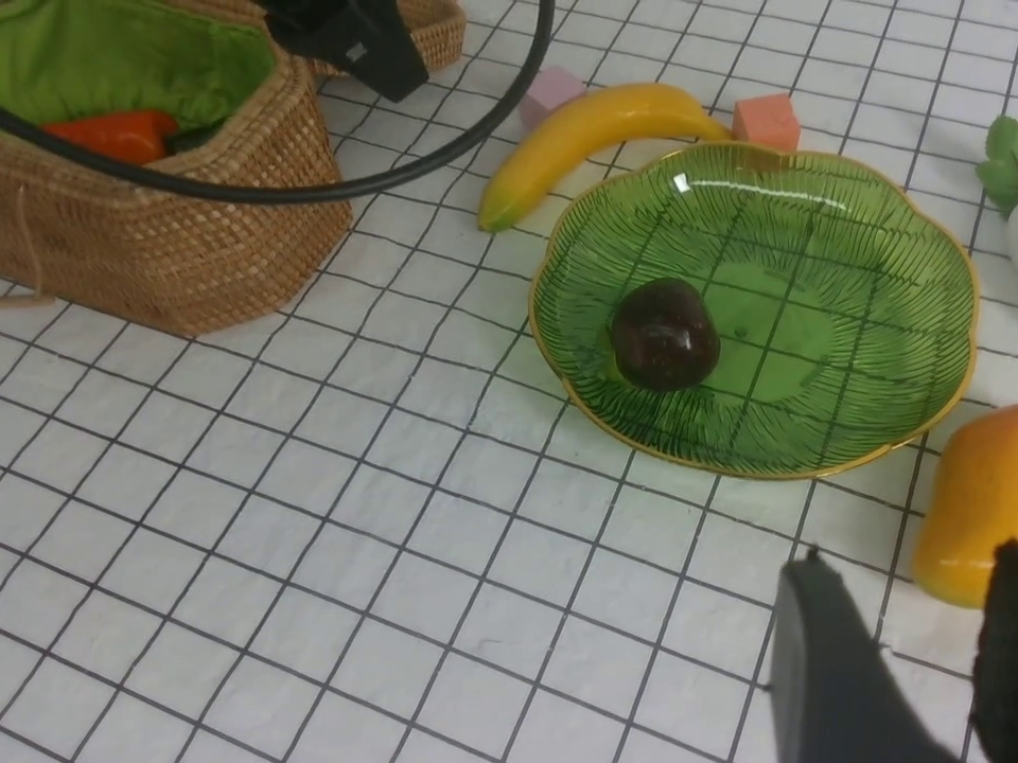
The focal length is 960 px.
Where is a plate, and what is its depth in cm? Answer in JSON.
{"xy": [834, 277], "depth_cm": 60.0}
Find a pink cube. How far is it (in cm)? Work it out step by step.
Pixel: (555, 88)
Edges: (520, 110), (573, 75)
Size in pixels = √((573 - 520)² + (110 - 75)²) = 64 px
Physical size ≈ 4.5 cm
Distance = focal length × physical size / size in pixels = 960 × 4.5 / 64 = 67.5 cm
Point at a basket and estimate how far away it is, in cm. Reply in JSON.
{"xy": [182, 263], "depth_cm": 55.8}
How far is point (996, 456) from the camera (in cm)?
46.5
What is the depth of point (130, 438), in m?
0.571
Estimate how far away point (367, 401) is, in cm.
57.4
